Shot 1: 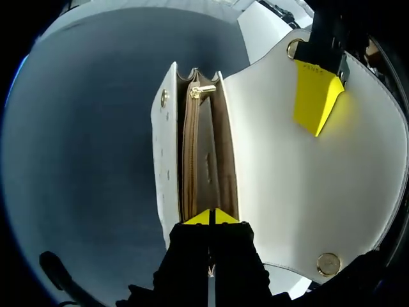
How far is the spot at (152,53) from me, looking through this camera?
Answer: 0.205 m
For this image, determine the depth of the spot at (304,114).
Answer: 0.064 m
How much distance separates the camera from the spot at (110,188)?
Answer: 0.172 m
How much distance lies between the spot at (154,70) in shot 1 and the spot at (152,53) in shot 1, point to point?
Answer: 0.055 m
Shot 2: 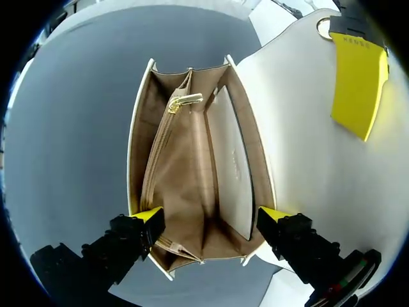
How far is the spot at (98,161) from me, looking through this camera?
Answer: 0.154 m
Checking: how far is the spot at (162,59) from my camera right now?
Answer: 0.195 m
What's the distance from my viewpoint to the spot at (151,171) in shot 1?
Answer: 0.205 m
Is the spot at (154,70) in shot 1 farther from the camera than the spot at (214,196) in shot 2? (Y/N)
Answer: Y
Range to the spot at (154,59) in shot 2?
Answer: 0.190 m
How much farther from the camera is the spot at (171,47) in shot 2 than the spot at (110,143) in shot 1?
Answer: 0.026 m
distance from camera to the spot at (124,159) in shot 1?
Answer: 0.186 m
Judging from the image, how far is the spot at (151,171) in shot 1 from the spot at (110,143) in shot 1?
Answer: 0.087 m
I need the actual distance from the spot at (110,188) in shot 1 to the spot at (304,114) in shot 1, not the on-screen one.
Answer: 0.254 m
